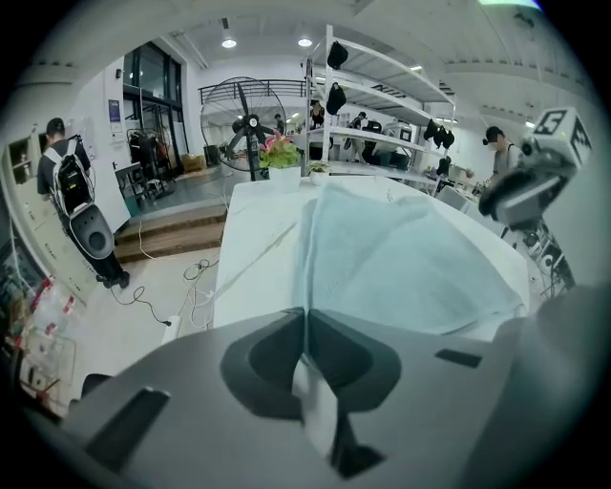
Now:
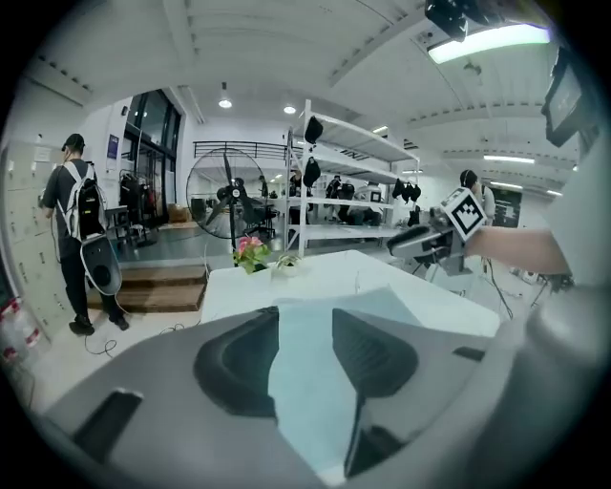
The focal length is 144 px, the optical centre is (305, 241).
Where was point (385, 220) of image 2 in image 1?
[413, 163]
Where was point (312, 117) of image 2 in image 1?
[335, 43]
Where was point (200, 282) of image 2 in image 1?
[221, 220]
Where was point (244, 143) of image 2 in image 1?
[256, 82]
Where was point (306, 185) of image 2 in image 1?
[330, 113]
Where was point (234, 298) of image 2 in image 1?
[261, 198]
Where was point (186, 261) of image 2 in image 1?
[206, 203]
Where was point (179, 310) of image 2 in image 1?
[203, 248]
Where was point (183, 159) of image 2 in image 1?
[190, 108]
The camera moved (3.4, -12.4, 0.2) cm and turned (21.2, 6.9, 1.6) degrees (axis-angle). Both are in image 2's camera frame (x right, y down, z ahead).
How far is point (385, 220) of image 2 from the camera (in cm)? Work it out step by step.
In image 1: (413, 163)
Lens distortion: too large to triangulate
Depth ≈ 260.1 cm
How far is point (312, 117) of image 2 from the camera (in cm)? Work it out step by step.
In image 1: (335, 43)
Lens distortion: too large to triangulate
Depth ≈ 108.5 cm
